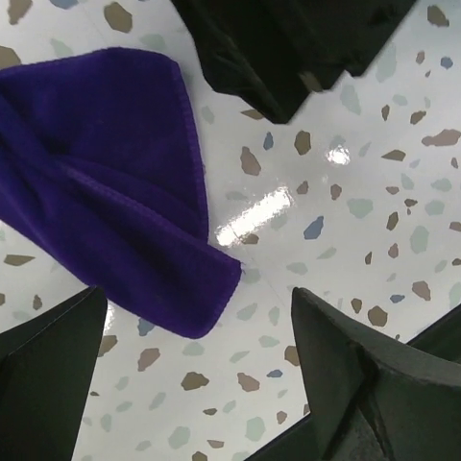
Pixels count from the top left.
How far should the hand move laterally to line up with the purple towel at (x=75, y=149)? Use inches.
That's 3.1 inches to the left.
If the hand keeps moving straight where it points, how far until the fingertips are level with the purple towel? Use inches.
4.3 inches or so.
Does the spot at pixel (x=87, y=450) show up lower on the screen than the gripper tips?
Yes.
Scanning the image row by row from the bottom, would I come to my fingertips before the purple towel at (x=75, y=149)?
Yes.
